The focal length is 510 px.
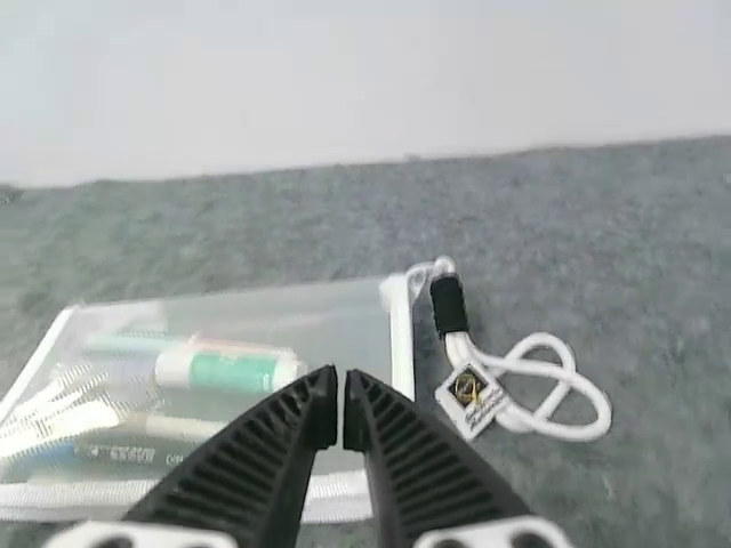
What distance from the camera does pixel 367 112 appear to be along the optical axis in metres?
0.467

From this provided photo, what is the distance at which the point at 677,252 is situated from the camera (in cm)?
33.1

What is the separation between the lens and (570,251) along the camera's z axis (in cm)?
34.4

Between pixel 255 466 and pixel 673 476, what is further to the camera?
pixel 673 476

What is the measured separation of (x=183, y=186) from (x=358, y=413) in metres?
0.457

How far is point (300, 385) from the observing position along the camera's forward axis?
12.0 cm

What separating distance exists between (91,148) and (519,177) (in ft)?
1.355

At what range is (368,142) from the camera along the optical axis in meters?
0.487

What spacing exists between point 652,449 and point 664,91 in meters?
0.321

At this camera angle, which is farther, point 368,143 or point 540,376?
point 368,143

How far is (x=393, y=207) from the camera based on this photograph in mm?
425

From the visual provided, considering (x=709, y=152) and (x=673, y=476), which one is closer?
(x=673, y=476)

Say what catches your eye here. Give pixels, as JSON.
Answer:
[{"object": "pouch", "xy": [229, 377]}]

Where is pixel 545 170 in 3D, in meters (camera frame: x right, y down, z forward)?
(0.142, -0.087, 0.432)

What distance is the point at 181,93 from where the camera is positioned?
464 mm

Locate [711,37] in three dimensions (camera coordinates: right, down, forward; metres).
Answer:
(0.260, -0.185, 0.399)

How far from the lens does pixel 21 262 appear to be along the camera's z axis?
0.456 metres

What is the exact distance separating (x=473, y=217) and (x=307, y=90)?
0.620 feet
